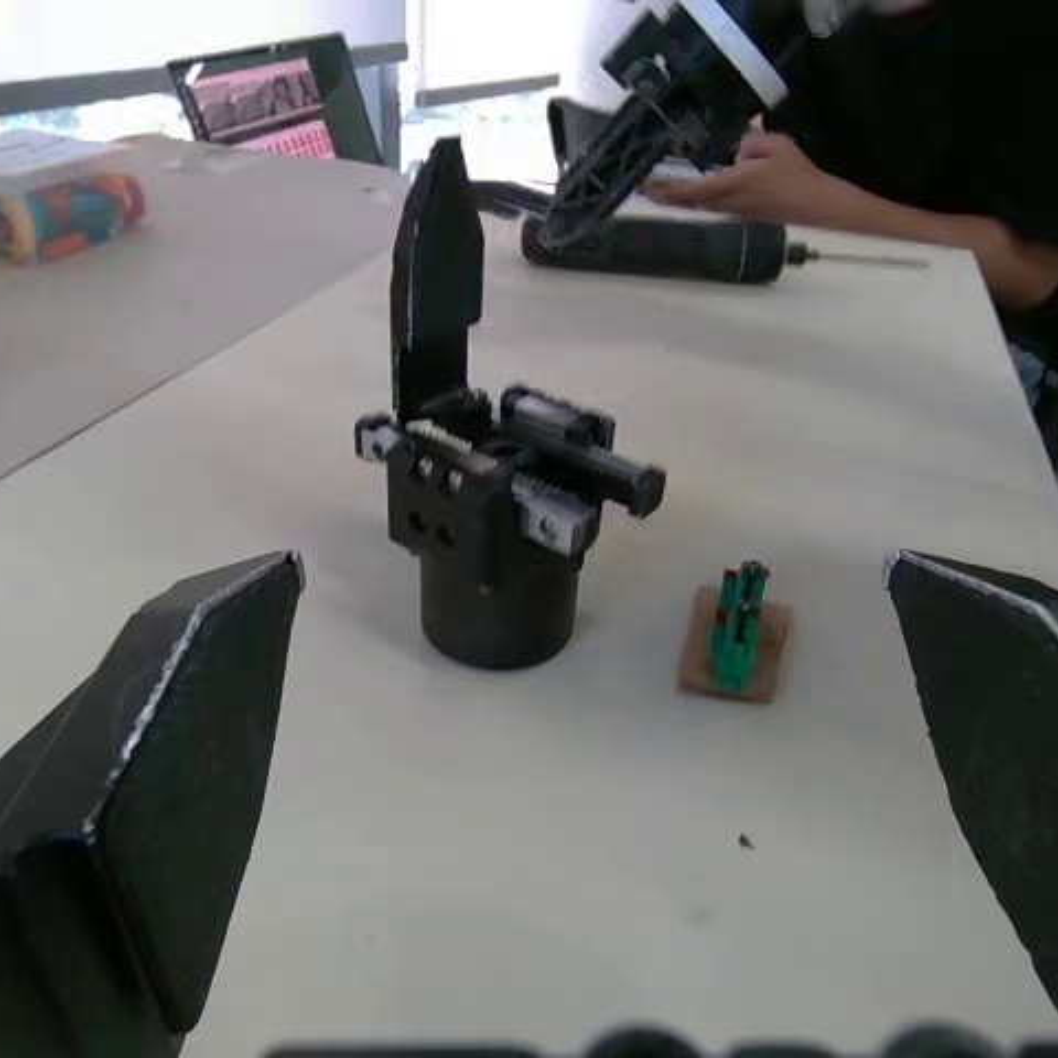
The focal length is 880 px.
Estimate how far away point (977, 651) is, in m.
0.083
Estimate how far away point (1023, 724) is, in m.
0.076
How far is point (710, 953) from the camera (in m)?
0.186
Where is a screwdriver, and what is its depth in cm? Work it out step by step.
Pixel: (721, 252)
Edge pixels: (723, 280), (728, 221)
Apparent size = √((728 − 723)² + (280 − 221)²) = 59 px
True size ≈ 3.9 cm
Distance from the camera = focal length × true size ÷ apparent size = 880 × 3.9 ÷ 59 = 58.2 cm
